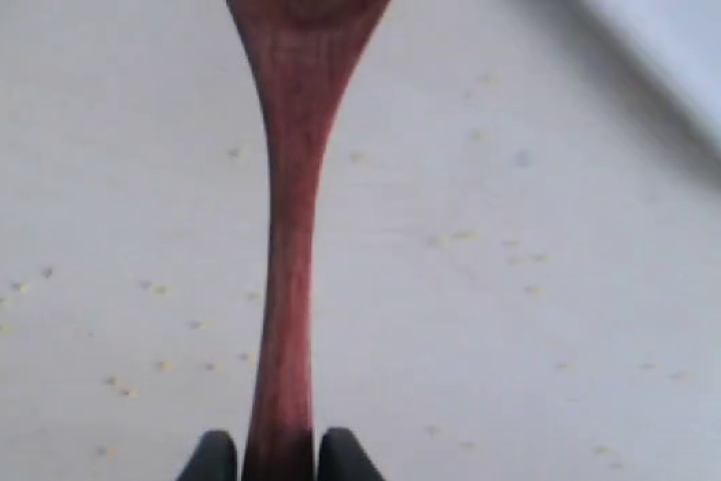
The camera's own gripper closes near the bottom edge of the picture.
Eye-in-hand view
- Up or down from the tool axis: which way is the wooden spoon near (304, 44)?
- up
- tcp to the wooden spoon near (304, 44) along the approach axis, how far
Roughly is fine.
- around 1 centimetre
